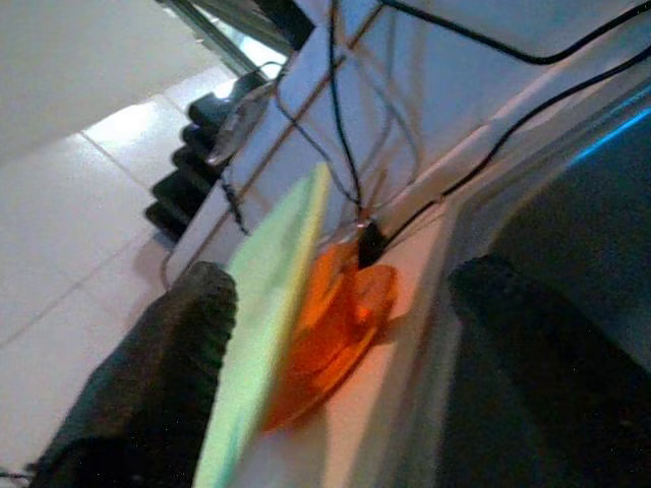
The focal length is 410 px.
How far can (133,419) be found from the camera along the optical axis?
5.7cm

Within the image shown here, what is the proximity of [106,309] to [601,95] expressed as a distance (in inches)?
32.58

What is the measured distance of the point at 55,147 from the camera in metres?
0.860

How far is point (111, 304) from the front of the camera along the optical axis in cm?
79.1

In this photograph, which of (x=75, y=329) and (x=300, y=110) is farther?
(x=75, y=329)

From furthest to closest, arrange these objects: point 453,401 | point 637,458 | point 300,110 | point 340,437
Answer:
point 300,110 > point 340,437 > point 453,401 > point 637,458

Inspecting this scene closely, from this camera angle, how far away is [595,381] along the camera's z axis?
0.211 feet

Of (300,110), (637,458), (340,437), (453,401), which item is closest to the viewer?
(637,458)

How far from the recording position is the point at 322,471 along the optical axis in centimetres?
28.3

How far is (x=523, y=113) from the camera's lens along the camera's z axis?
393 millimetres

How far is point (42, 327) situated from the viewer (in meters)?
0.713

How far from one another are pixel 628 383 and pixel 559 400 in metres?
0.010

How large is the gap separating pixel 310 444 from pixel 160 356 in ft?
0.977

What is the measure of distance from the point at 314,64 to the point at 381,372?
31.7 centimetres

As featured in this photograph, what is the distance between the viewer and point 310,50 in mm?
424

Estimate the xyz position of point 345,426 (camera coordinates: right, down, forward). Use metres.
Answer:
(0.017, 0.138, 0.303)

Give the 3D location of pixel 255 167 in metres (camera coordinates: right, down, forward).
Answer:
(-0.093, -0.101, 0.565)

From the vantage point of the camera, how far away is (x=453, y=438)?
0.742ft

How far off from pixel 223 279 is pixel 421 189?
16.56 inches

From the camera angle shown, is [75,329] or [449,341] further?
[75,329]

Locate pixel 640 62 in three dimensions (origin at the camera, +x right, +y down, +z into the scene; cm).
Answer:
(24.9, -14.0, 31.8)
